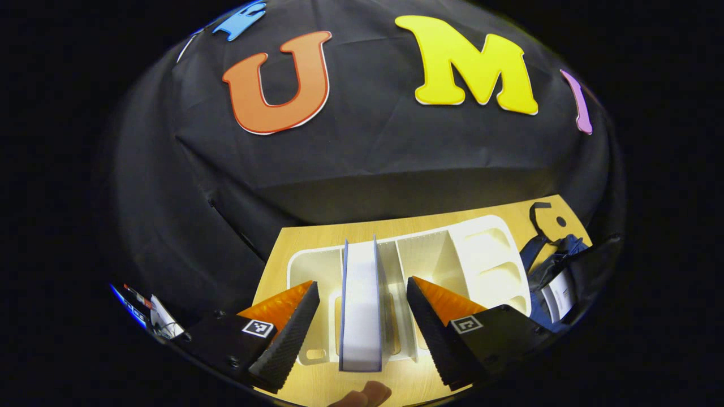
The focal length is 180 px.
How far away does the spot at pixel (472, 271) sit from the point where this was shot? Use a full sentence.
The camera sees the spot at pixel (472, 271) at a depth of 19cm.
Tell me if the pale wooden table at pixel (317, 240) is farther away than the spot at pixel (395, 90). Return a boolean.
True
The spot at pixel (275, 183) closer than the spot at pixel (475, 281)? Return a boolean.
False
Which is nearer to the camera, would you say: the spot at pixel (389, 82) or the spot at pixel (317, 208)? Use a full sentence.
Measured from the camera, the closer of the spot at pixel (389, 82) and the spot at pixel (317, 208) is the spot at pixel (389, 82).
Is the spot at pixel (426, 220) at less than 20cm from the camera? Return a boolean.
False
